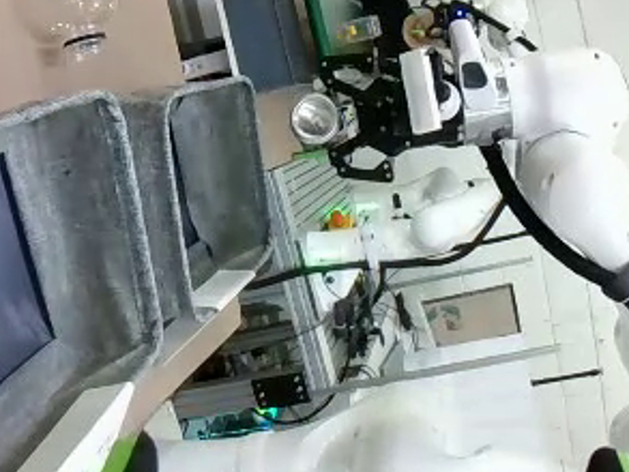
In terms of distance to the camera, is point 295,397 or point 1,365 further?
point 295,397

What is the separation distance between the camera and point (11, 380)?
0.558m

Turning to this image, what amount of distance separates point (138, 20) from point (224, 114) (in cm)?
16.3

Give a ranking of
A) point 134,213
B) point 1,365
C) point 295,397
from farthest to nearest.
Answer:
1. point 295,397
2. point 134,213
3. point 1,365

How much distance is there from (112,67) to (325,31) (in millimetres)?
1245

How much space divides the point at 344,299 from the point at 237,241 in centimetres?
114.4

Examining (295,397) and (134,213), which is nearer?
(134,213)

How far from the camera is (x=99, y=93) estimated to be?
56.0 centimetres

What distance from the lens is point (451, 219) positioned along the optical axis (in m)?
2.166

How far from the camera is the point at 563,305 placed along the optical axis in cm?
290.2

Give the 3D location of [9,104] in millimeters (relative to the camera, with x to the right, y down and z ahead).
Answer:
(-263, -116, 634)

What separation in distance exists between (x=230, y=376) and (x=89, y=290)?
1.484 meters

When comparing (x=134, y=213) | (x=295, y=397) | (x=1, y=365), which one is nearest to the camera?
(x=1, y=365)

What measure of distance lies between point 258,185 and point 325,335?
1.095 m

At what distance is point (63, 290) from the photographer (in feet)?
2.038

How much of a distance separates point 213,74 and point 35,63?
4.588 feet

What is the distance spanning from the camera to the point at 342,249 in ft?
6.615

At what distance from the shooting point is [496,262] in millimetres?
2920

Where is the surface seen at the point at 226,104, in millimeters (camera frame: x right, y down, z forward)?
(-106, -160, 928)

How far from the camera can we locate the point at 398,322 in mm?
2674

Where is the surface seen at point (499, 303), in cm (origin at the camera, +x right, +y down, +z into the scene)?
(67.3, 24.3, 277.6)

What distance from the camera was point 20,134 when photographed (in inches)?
23.18
